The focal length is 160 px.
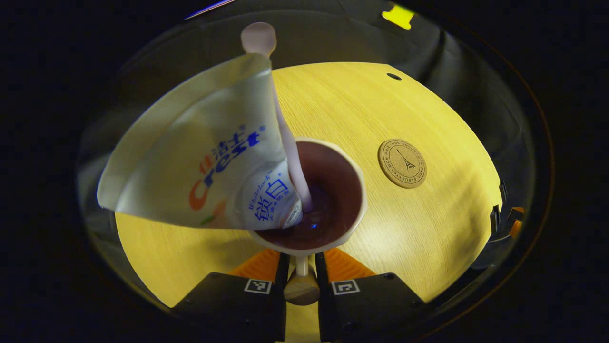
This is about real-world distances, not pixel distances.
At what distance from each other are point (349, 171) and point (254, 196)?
0.06 metres

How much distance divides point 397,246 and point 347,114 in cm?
24.9

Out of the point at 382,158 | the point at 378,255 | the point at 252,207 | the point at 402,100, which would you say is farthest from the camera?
the point at 402,100

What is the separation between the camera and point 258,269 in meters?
0.08

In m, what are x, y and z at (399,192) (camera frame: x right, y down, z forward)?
(0.134, 0.026, 0.185)

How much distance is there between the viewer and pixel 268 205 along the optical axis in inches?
2.74

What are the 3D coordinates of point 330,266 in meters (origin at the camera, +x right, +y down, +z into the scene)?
(0.018, 0.070, 0.087)

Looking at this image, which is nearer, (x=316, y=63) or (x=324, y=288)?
(x=324, y=288)

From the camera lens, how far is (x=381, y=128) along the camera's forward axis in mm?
231

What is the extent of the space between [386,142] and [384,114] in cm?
8.5

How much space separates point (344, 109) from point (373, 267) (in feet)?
0.94

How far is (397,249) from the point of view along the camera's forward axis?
0.502ft

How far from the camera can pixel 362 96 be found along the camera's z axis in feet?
0.88

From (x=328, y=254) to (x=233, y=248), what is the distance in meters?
0.12

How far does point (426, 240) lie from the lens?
0.15m

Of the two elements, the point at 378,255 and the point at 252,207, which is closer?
the point at 252,207

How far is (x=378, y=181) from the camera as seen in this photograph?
0.631ft

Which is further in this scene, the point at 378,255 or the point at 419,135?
the point at 419,135

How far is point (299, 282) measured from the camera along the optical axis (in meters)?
0.07

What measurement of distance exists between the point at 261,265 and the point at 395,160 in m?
0.23

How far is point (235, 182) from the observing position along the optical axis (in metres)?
0.05

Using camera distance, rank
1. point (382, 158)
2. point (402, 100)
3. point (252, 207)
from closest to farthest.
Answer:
point (252, 207) < point (382, 158) < point (402, 100)

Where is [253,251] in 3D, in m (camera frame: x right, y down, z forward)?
(-0.061, 0.102, 0.155)
